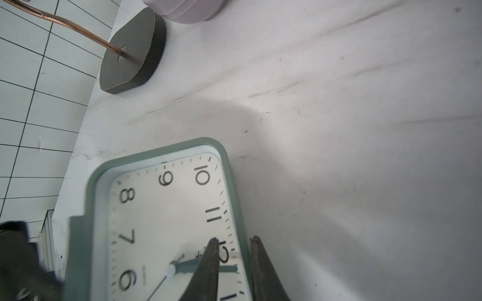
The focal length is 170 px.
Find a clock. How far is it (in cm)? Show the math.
Location: (161, 201)
Edges: (71, 219), (241, 219)
Size in pixels = 241 - 71 = 170 px
Actual size ≈ 10.6 cm
Distance = focal length * actual size / size in pixels = 170 * 10.6 / 170 = 10.6 cm
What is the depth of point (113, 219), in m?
0.115
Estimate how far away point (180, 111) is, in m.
0.212
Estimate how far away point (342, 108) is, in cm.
11.3
